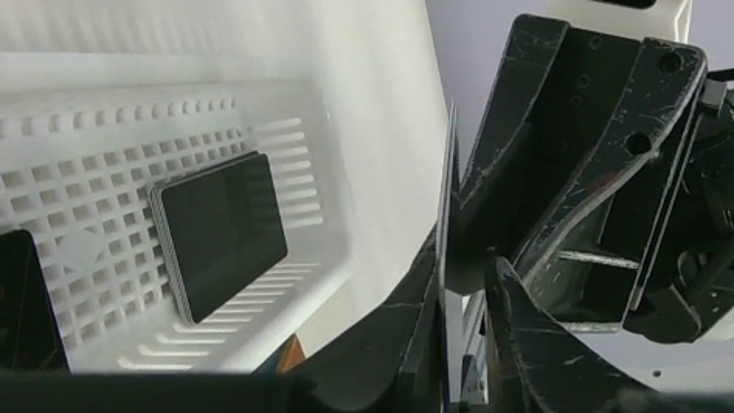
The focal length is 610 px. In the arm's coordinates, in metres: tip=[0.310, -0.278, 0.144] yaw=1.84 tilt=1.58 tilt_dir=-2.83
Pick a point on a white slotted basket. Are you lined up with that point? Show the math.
White slotted basket: at (95, 129)
Where the gripper would land if lowered vertically: (61, 338)
Offset right in the image ≈ -0.024 m (as if seen from straight overhead; perspective puts the point's pixel right of the landing spot)
Offset up in the image ≈ 0.067 m
Image right, in the arm's axes = (cos(yaw), sin(yaw)) = (cos(1.84), sin(1.84)) = (-0.266, 0.964)
Image up, in the arm's axes = (-sin(yaw), cos(yaw)) = (-0.964, -0.266)
Move = offset right × image right + offset up × image up = -0.024 × (-0.266, 0.964) + 0.067 × (-0.964, -0.266) = (-0.058, -0.041) m
Goal = tip + move = (0.310, -0.278) + (-0.058, -0.041) = (0.252, -0.319) m
Distance to move = √((-0.058)² + (-0.041)²) = 0.071 m
Lined up (within 0.02 m)? 0.071 ≥ 0.02, so no
